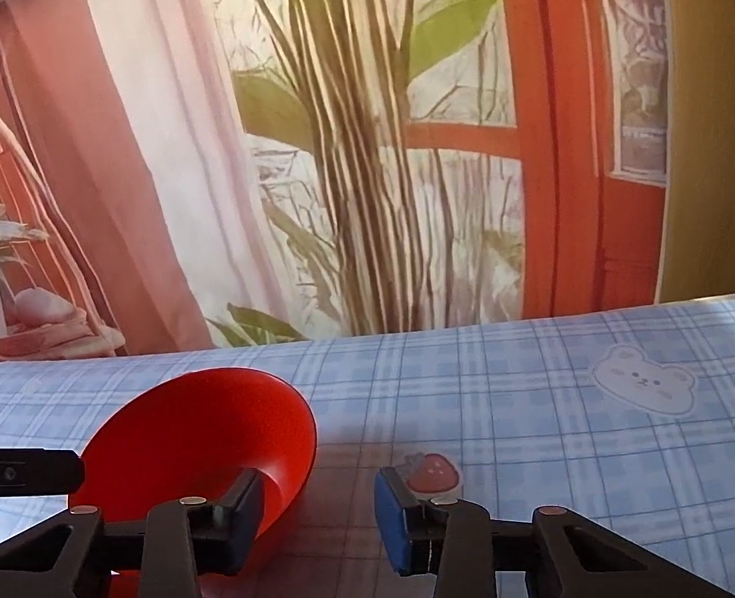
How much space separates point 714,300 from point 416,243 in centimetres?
23.9

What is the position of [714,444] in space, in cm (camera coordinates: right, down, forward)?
(18.5, 6.8, 20.7)

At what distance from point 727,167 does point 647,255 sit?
0.349ft

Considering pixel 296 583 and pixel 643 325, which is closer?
pixel 296 583

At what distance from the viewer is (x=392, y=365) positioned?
0.309 metres

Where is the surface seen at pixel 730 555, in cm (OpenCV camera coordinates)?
(16.6, 10.5, 15.6)

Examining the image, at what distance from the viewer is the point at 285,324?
0.443m

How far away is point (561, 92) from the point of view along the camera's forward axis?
28.8 centimetres

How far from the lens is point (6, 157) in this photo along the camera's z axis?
0.374 m

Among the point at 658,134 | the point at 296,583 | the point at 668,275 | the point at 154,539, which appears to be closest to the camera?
the point at 154,539

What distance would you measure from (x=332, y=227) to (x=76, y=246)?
263 millimetres

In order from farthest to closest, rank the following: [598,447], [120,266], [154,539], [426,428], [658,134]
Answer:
[120,266] → [658,134] → [426,428] → [598,447] → [154,539]

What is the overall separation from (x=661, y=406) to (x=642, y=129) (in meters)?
0.179

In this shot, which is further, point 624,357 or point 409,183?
point 409,183

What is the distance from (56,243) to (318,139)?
29.3 centimetres

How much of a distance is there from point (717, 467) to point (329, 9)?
344 mm

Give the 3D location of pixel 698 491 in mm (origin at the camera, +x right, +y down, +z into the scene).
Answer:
(163, 85, 188)

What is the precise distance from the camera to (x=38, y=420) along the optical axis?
1.030ft

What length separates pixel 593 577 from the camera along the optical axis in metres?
0.060

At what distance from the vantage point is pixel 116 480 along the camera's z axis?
0.191m

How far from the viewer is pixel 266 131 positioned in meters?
0.348

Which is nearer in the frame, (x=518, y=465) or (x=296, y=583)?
(x=296, y=583)

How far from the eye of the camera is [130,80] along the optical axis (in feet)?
1.084
